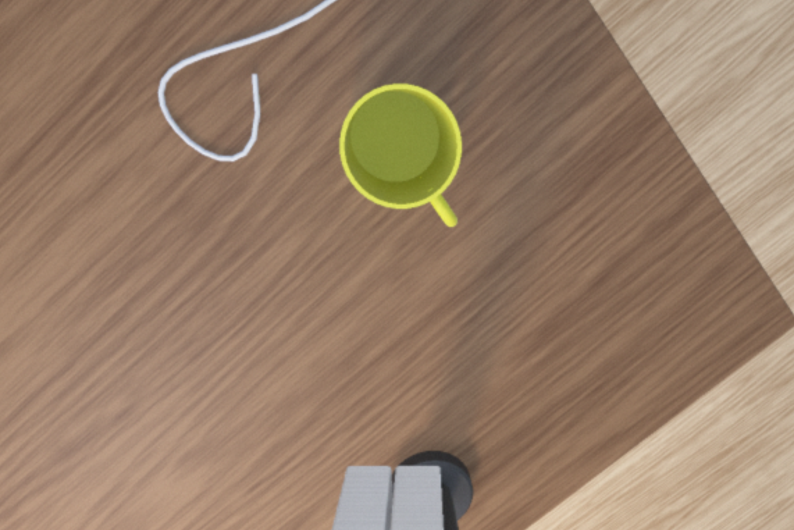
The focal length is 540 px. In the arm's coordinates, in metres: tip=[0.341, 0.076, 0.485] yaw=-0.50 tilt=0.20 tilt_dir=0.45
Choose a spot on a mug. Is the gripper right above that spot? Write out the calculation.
Mug: at (402, 148)
Going straight down, the gripper lands at: (378, 192)
Error right in the picture ≈ 0.023 m
Error up in the picture ≈ 0.040 m
Picture right, in the arm's axes = (cos(yaw), sin(yaw)) = (cos(-0.50), sin(-0.50)) = (0.878, -0.479)
Picture up, in the arm's axes = (-sin(yaw), cos(yaw)) = (0.479, 0.878)
Move = error right · picture right + error up · picture up = 0.023 · (0.878, -0.479) + 0.040 · (0.479, 0.878) = (0.039, 0.024) m
New position = tip + move = (0.341, 0.076) + (0.039, 0.024) = (0.380, 0.100) m
Length of the move = √(0.039² + 0.024²) = 0.046 m
Lined up (within 0.02 m)? 0.046 ≥ 0.02, so no
